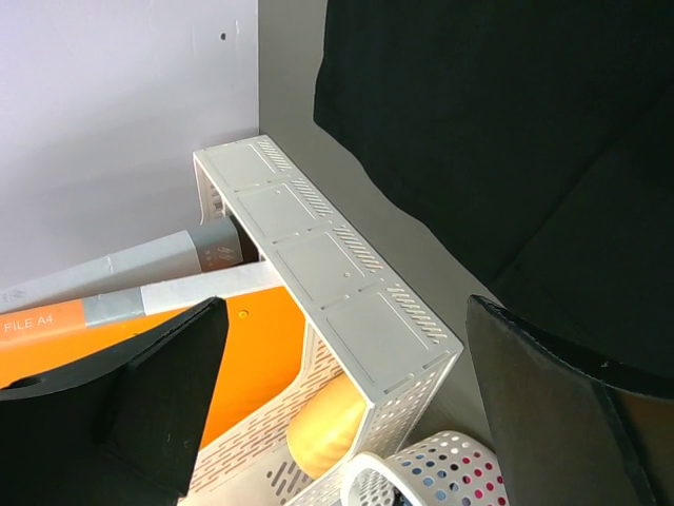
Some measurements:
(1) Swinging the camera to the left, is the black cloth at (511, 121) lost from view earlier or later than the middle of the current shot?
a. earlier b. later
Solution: a
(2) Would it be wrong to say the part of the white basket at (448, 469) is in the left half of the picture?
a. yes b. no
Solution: a
